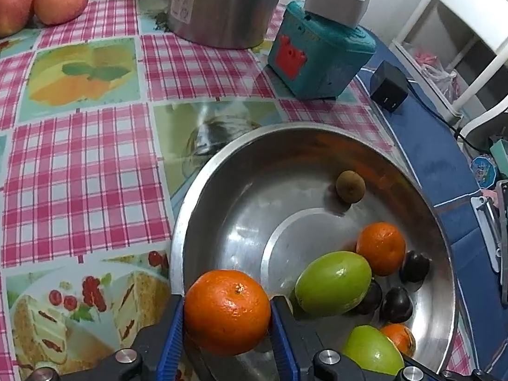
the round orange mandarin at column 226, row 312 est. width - 3 cm
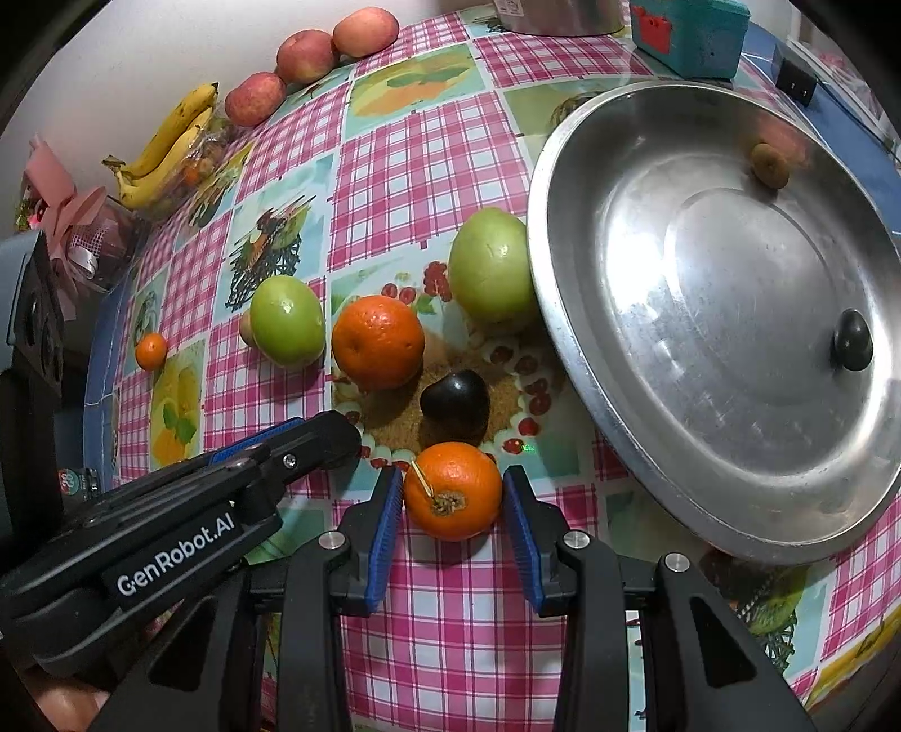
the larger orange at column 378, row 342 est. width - 4 cm
